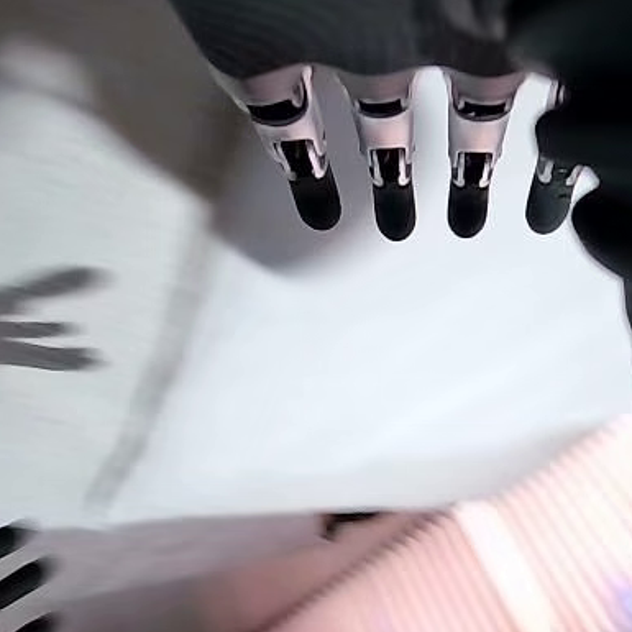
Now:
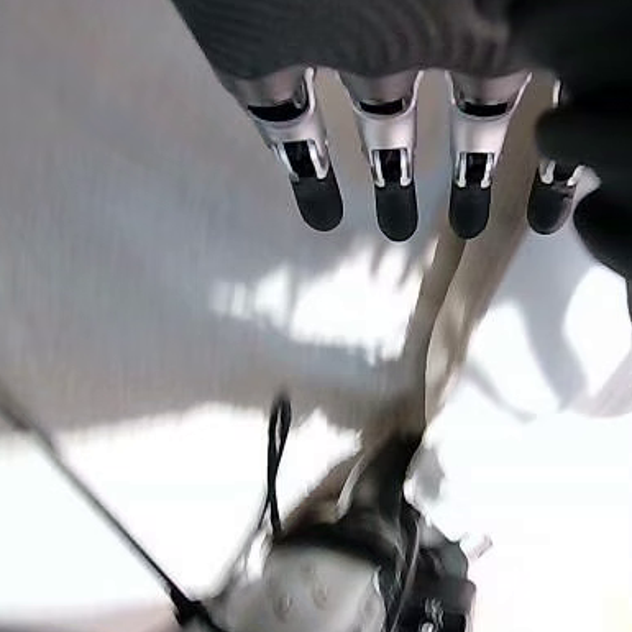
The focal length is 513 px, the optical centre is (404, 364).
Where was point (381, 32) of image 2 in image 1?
on the gripper
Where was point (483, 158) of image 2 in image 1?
on the gripper
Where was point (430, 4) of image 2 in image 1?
on the gripper
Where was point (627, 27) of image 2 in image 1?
on the gripper
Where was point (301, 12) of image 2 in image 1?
on the gripper
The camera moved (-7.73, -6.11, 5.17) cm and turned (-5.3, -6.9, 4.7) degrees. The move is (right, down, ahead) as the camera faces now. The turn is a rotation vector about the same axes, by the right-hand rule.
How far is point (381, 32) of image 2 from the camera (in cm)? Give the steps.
Match in image 1: it moves with the camera, so can't triangulate
Depth by eye ≈ 6.6 cm
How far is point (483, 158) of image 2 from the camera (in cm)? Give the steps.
Match in image 1: it moves with the camera, so can't triangulate
Depth by eye ≈ 16.0 cm
